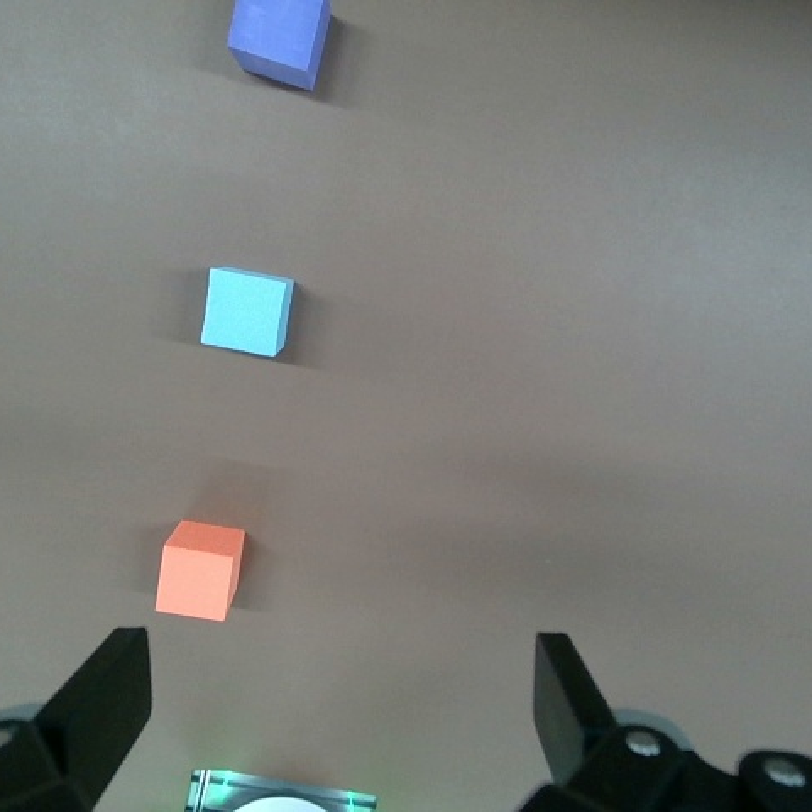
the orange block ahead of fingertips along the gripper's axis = 383 millimeters
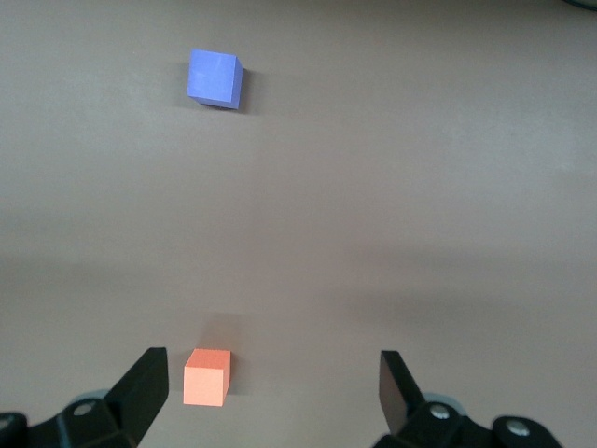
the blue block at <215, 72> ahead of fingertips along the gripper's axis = 337 millimeters
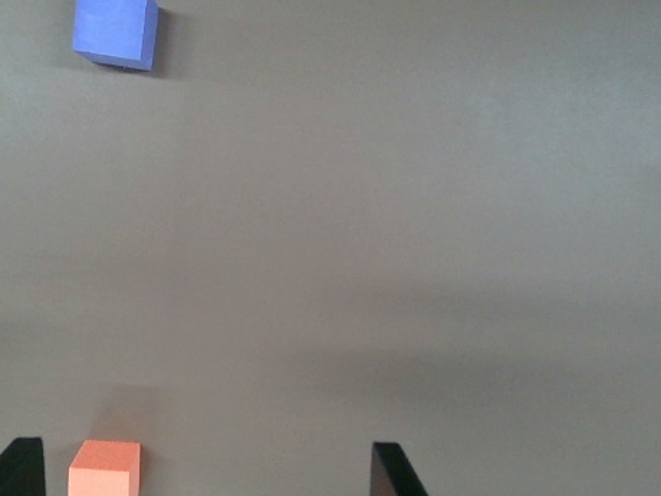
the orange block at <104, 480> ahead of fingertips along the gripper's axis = 360 millimeters
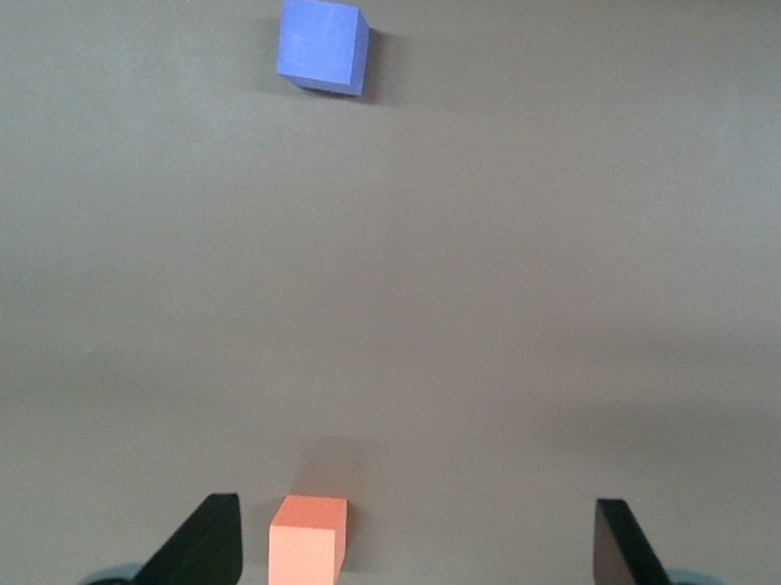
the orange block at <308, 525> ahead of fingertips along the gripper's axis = 369 millimeters
